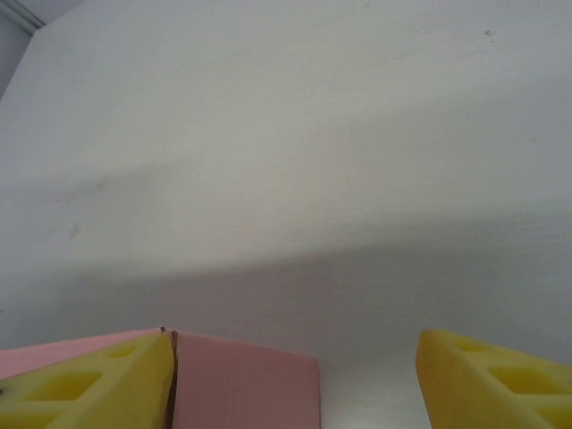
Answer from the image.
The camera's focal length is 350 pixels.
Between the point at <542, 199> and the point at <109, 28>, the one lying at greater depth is the point at <109, 28>.
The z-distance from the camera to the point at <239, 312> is 21cm.
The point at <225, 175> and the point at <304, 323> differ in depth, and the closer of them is the point at <304, 323>.
